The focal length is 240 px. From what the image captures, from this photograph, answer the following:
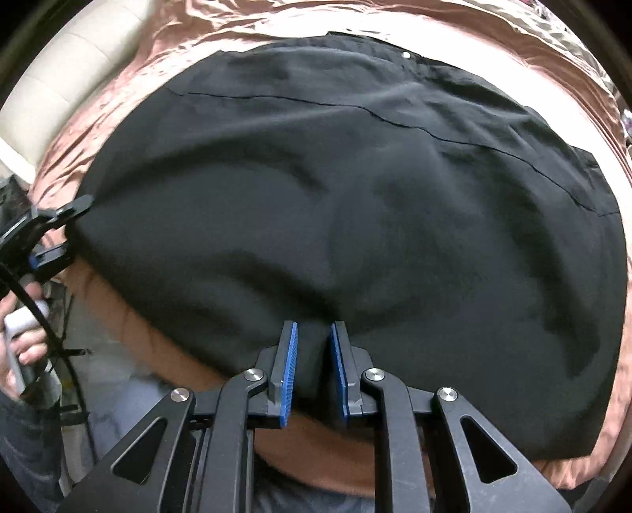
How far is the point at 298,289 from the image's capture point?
5.80 inches

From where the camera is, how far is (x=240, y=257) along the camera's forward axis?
146mm

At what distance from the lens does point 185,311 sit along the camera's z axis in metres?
0.14

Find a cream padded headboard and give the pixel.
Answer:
(71, 67)

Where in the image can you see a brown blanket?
(130, 324)

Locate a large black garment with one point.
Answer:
[355, 197]
